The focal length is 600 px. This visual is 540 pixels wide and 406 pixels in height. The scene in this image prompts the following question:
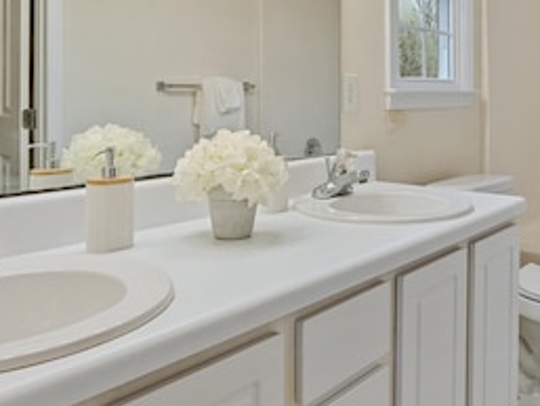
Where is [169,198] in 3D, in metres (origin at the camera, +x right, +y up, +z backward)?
(-0.22, 0.02, -1.41)

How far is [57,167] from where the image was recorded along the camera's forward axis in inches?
50.2

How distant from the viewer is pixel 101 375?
28.6 inches

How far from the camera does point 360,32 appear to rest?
6.30 feet

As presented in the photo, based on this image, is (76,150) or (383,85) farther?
(383,85)

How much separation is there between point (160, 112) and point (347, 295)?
2.06ft

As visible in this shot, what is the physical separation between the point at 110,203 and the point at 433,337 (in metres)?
0.72

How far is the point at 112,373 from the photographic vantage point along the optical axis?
737 mm

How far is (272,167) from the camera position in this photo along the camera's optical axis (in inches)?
48.5

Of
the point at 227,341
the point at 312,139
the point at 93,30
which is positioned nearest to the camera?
the point at 227,341

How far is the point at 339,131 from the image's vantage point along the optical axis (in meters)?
1.89

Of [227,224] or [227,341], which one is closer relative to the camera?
[227,341]

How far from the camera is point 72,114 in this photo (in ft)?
4.22

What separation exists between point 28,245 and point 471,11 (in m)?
2.00

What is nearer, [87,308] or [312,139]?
[87,308]

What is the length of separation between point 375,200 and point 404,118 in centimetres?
57

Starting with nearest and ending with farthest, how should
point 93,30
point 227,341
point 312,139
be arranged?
point 227,341 → point 93,30 → point 312,139

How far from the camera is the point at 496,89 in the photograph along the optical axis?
2657 millimetres

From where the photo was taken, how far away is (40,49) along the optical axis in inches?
48.5

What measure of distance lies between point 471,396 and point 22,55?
1.25m

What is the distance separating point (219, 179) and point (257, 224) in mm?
246

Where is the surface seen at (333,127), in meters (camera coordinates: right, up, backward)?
(0.20, 0.24, -1.87)

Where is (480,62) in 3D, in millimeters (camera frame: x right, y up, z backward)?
(948, 632, -2546)
